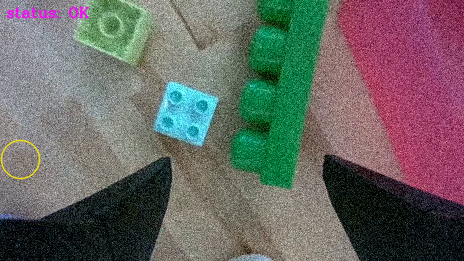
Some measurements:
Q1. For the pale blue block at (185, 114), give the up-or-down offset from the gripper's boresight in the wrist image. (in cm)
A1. 1.4cm up

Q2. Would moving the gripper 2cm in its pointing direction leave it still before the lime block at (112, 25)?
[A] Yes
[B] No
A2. A

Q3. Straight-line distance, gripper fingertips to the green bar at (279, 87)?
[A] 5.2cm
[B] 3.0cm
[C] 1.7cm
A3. A

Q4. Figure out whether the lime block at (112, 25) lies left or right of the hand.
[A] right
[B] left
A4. B

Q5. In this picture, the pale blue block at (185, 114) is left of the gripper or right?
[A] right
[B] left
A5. B

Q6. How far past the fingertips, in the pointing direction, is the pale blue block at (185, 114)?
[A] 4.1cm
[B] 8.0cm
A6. A

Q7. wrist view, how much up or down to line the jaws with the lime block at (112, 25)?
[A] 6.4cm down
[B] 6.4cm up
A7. B

